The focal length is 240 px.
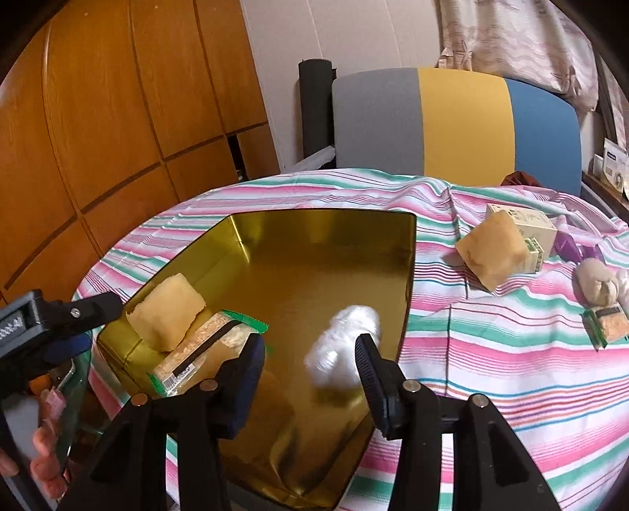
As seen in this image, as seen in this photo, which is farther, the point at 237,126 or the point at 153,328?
the point at 237,126

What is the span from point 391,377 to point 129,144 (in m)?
0.969

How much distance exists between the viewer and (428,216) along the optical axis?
32.2cm

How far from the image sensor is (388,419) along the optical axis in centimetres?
6.5

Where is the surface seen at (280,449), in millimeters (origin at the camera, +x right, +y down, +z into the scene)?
(-20, 122, 135)

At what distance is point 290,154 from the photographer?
1.351 metres

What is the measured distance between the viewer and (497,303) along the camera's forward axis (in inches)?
6.54

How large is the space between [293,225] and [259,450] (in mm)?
273

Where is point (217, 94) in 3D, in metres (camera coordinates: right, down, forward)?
(-0.436, -0.865, 0.857)

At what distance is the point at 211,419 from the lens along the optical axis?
6.3 centimetres

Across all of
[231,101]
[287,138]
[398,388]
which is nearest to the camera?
[398,388]

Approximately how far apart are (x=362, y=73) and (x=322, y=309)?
103.6 cm

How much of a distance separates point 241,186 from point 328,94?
0.732 meters

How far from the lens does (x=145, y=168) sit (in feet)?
2.220

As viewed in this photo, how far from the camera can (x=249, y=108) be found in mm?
1075

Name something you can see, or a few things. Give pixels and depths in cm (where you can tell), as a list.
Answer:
- cracker pack [205, 353]: 17.4 cm
- blurred white plastic-wrapped ball [346, 346]
- yellow sponge block [167, 316]: 21.4 cm
- small carton [530, 228]
- gold metal tray [322, 219]: 30.4 cm

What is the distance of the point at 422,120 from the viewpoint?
2.295 ft

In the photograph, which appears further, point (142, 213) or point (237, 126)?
point (237, 126)
